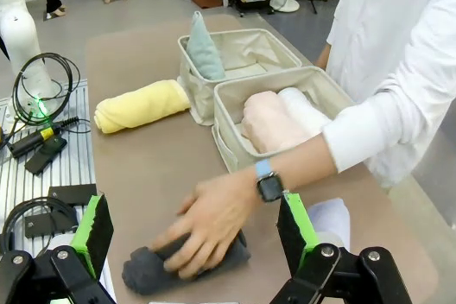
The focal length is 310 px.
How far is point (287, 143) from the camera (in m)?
0.615
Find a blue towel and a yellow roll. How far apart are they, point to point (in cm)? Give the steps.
Blue towel: at (202, 52), depth ~ 78.0 cm
Yellow roll: at (164, 98), depth ~ 75.5 cm
Offset across the image ~ 14.8 cm
Depth offset = 78.0 - 75.5 = 2.5 cm
Straight-line distance = sqrt(offset across the image**2 + depth offset**2) = sqrt(14.8**2 + 2.5**2) = 15.0 cm
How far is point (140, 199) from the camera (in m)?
0.615
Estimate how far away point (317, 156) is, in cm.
44.4
